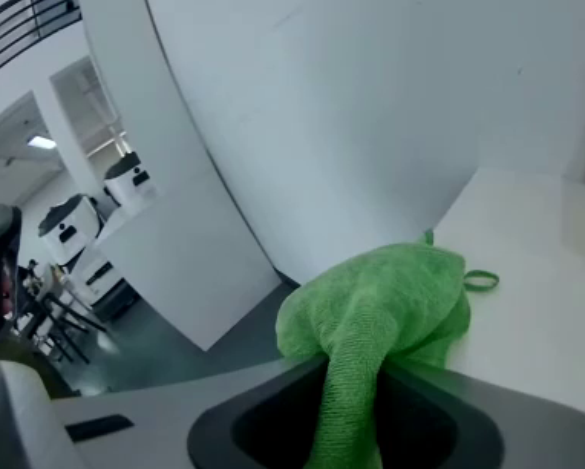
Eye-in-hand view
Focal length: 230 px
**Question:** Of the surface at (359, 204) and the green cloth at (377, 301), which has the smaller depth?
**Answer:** The green cloth at (377, 301).

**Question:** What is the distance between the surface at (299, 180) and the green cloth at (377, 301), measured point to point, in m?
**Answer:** Around 0.483 m.

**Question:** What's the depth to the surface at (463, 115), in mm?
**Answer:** Around 193 mm.

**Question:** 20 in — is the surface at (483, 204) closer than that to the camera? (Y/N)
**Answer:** Y.

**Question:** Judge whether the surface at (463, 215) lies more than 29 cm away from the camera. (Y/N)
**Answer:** N.

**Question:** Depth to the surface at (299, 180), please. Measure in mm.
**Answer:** Around 554 mm.

